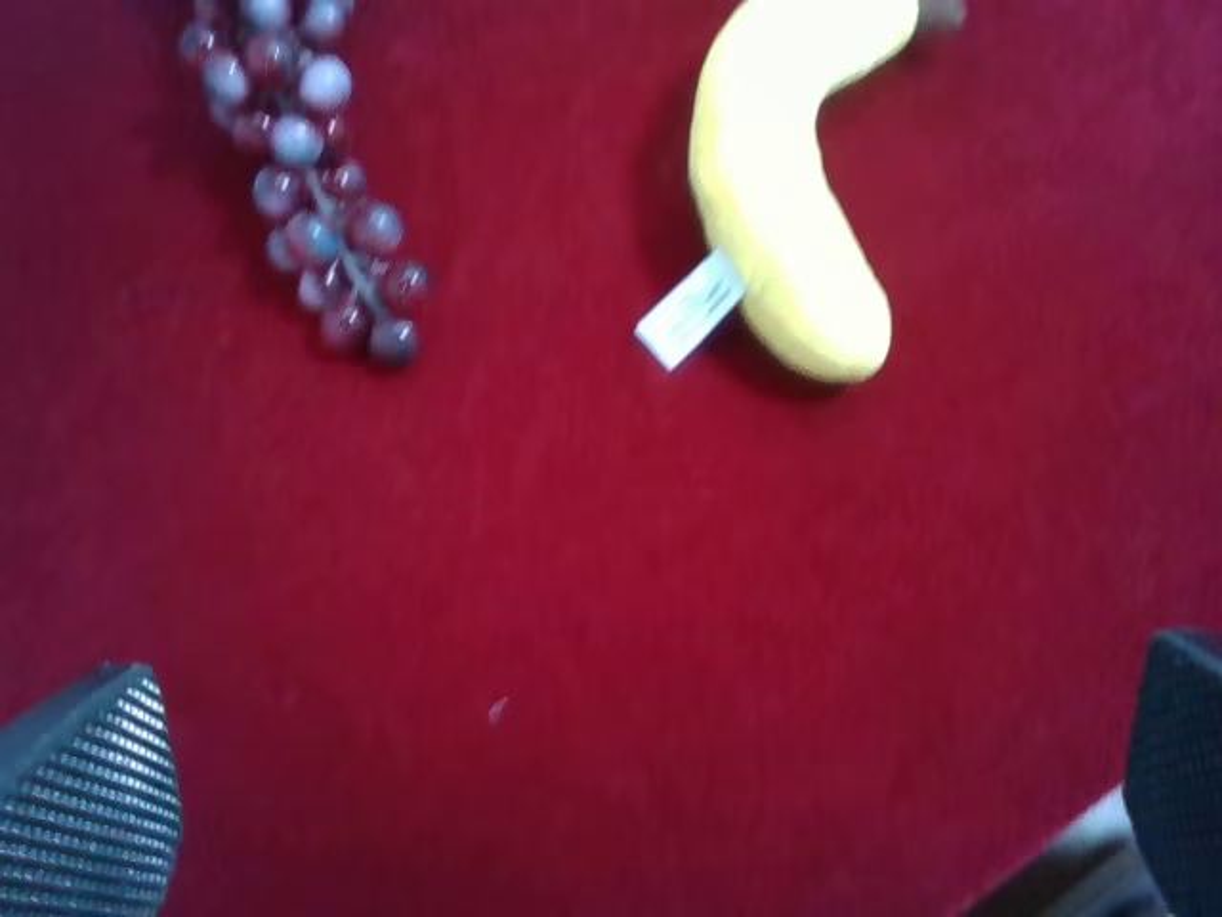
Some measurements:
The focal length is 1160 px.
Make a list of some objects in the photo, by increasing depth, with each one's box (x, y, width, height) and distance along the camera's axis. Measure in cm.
1. yellow plush banana: [689, 0, 275, 382], 40.4 cm
2. red grape bunch: [179, 0, 249, 367], 40.9 cm

